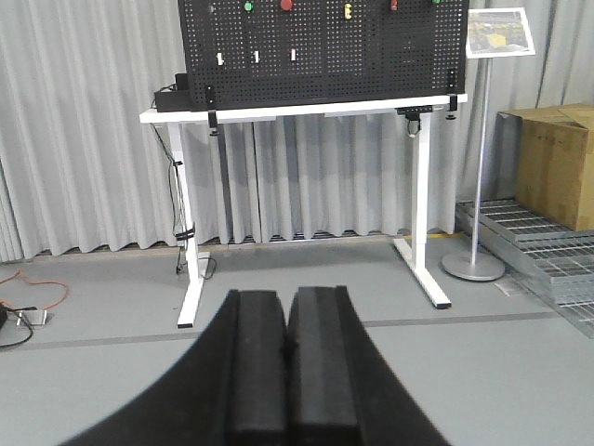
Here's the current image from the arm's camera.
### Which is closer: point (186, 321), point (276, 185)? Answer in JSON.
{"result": "point (186, 321)"}

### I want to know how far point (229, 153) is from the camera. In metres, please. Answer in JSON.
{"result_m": 2.32}

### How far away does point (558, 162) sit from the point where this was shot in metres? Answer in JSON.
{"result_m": 2.07}

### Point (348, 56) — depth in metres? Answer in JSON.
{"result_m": 1.58}

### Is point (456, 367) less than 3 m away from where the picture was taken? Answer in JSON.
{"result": true}

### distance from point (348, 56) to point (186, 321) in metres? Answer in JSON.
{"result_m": 1.18}

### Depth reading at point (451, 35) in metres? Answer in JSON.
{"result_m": 1.58}

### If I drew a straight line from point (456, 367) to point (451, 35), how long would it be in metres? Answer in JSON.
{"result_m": 1.12}

